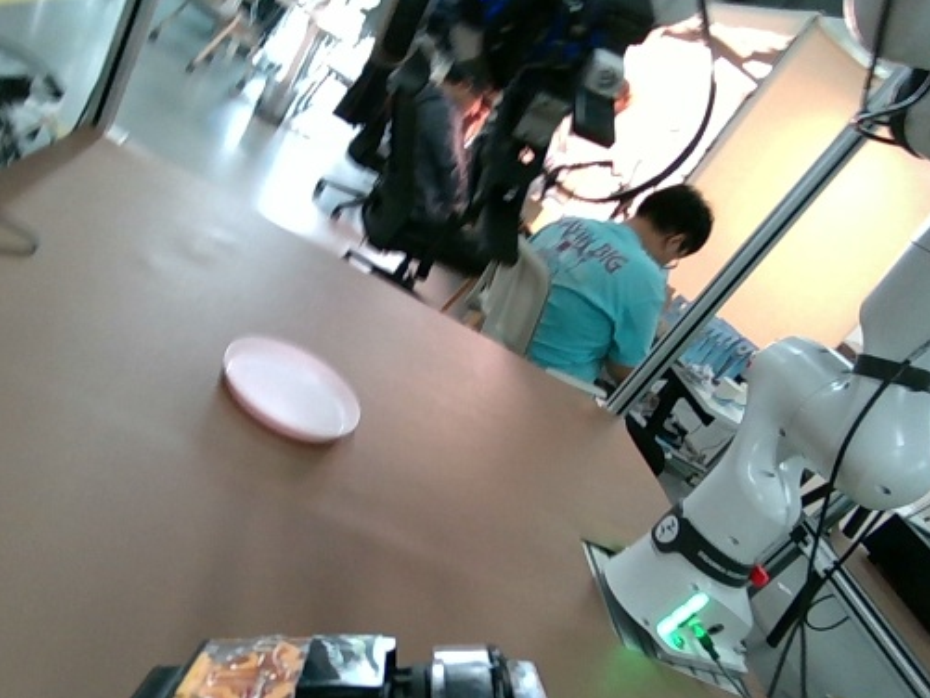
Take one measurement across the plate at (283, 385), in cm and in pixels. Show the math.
Real span: about 18.2 cm
Opposite edges: (226, 358), (357, 424)
Apparent span = sqrt((357 - 226)^2 + (424 - 358)^2) = 147 px
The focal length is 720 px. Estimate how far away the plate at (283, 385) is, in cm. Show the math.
Depth = focal length * real span / apparent span = 720 * 18.2 / 147 = 89.1 cm
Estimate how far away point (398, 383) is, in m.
1.11
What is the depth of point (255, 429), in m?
0.82
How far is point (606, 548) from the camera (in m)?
1.05
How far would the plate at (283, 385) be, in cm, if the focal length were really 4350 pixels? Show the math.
Depth = focal length * real span / apparent span = 4350 * 18.2 / 147 = 538.6 cm
